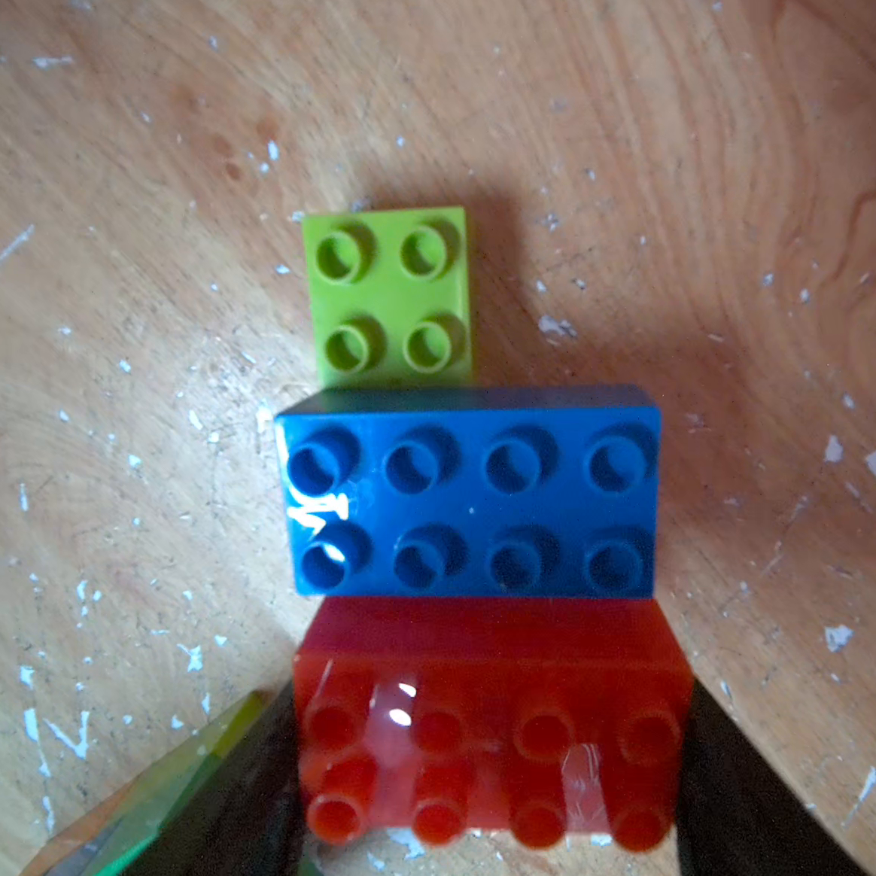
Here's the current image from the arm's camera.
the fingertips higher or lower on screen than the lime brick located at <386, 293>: lower
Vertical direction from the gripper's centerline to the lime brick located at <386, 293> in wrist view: up
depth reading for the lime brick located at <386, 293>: 9.5 centimetres
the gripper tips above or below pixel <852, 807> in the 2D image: above
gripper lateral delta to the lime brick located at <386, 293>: left by 2.1 centimetres
